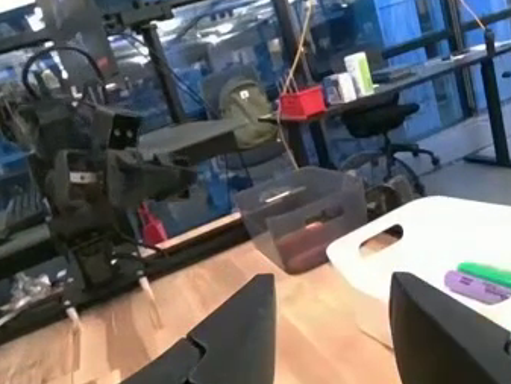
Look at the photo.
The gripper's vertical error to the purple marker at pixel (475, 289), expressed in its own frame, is 0.165 m down.
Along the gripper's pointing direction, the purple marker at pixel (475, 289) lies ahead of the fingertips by 0.285 m.
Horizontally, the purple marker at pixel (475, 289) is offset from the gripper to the right.
